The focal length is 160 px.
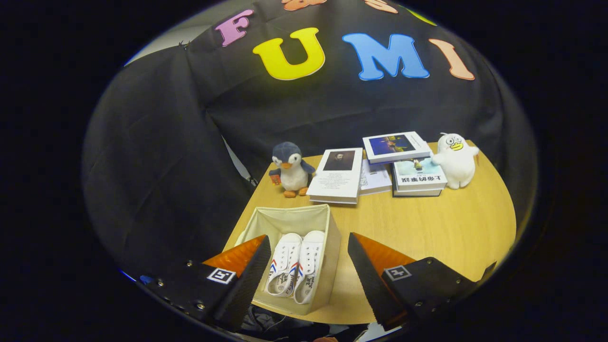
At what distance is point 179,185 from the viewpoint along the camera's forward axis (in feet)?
2.130

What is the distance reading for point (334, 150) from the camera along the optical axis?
2.183ft

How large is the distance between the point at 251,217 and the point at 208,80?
37.83 inches

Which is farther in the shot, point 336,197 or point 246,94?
point 246,94

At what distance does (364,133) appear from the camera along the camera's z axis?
75.2 cm

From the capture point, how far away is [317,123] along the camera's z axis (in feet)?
2.521

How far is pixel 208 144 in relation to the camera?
837 millimetres

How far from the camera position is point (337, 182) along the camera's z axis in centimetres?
49.9

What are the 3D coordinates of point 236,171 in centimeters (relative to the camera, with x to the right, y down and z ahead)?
(-52.8, -4.9, 105.8)

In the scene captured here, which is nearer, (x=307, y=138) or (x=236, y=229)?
(x=236, y=229)

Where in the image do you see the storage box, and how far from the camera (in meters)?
[327,237], 0.270 meters

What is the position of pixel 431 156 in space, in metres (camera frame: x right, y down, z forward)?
(0.425, -0.083, 0.410)

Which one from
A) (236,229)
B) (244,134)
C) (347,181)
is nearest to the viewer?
(347,181)

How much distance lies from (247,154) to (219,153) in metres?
0.199

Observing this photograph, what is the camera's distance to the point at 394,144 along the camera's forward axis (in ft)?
1.703

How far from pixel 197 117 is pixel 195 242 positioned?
883 millimetres

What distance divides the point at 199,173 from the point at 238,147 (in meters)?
0.349

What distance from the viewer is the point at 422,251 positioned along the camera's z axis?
278 mm
